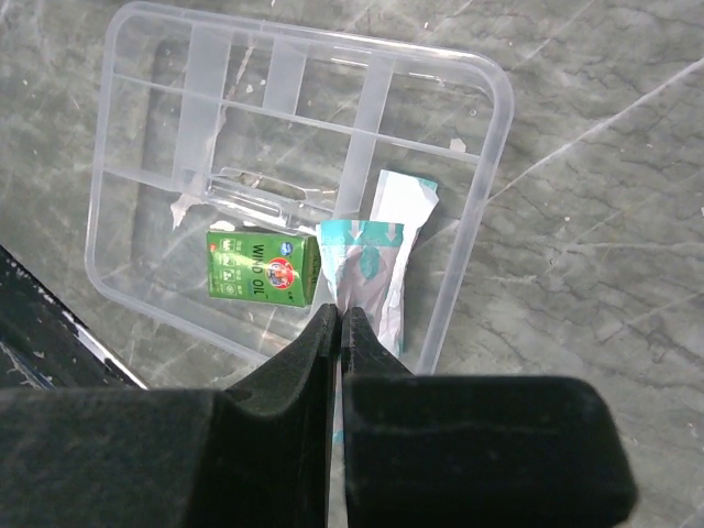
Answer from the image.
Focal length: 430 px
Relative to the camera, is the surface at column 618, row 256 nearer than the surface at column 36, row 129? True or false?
True.
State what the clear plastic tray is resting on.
The clear plastic tray is on a grey marbled surface.
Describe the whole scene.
A clear plastic tray with raised ridges sits on a grey marbled surface. It holds a small green box labelled wind oil and slim white-and-teal packets. The dark jaws of a gripper reach in from the bottom, by one of the packets.
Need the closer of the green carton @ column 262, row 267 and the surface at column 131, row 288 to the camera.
green carton @ column 262, row 267
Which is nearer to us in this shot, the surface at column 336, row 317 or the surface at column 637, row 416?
surface at column 336, row 317
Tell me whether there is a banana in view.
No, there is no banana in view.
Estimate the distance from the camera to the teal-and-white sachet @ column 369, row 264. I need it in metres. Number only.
0.152
